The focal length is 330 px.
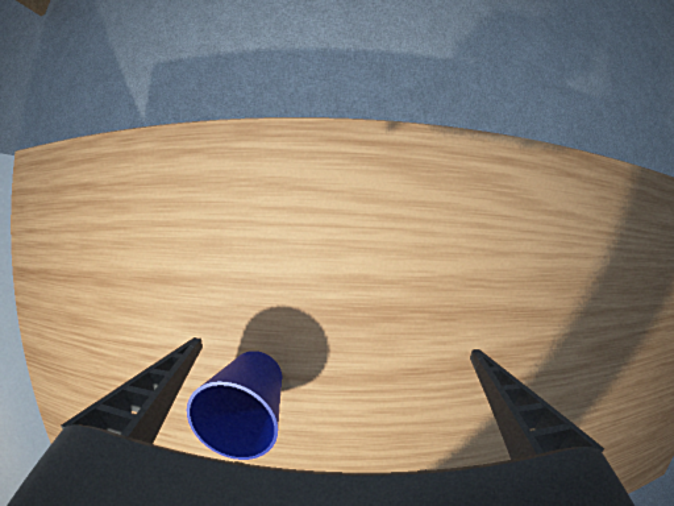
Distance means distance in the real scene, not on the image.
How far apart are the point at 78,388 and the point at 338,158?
0.485 metres

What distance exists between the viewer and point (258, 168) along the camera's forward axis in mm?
331

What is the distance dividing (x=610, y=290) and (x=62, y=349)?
77.1 centimetres

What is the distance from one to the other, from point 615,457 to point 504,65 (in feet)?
4.277

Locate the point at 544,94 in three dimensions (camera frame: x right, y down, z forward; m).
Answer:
(0.833, -0.637, 1.053)

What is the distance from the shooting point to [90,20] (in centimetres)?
102.2

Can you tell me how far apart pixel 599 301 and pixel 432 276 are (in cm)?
25.0

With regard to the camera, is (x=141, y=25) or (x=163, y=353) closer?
(x=163, y=353)

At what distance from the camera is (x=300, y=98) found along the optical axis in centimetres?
106.8

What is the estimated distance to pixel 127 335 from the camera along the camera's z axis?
0.350 m

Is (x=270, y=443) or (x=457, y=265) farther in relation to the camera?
(x=457, y=265)

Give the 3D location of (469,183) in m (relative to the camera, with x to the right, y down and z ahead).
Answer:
(0.141, -0.074, 0.331)

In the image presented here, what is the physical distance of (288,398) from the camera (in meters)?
0.354

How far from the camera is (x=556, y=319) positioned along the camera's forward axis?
0.344 metres

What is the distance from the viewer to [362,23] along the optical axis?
1038 millimetres

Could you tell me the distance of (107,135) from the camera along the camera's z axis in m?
0.328

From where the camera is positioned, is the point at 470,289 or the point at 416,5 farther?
the point at 416,5

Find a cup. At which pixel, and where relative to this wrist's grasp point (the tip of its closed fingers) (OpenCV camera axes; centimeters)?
(236, 410), offset (-10.6, 12.9, 19.5)
